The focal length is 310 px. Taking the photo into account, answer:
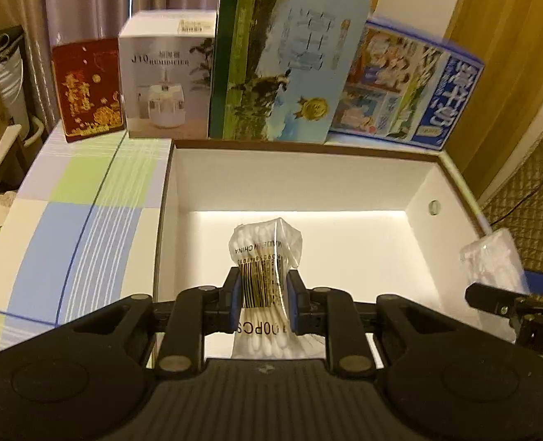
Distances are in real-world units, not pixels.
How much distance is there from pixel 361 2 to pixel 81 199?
0.468 metres

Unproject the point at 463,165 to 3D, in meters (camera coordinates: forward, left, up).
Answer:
(0.808, -0.594, 0.161)

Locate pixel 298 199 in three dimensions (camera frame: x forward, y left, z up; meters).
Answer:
(0.395, -0.035, 0.027)

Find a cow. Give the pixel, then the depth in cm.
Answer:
(261, 91), 42.6 cm

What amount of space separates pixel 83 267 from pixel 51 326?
0.276 ft

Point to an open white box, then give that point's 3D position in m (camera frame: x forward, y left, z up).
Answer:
(298, 190), at (0.381, -0.034, 0.037)

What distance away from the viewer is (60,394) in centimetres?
4.3

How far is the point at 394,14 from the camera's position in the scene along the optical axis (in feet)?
2.087

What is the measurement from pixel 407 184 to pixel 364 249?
11.1 cm

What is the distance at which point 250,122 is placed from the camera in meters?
0.470

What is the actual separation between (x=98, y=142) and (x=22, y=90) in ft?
3.638

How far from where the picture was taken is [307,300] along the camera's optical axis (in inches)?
4.06

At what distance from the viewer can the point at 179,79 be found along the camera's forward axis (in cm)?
38.8

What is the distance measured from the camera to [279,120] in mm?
475

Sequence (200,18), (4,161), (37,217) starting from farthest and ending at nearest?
(4,161)
(200,18)
(37,217)

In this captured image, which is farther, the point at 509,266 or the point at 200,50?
the point at 200,50

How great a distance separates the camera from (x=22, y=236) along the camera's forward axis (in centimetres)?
30.9

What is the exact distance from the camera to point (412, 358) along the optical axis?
0.060 metres

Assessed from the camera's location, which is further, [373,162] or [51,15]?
[51,15]
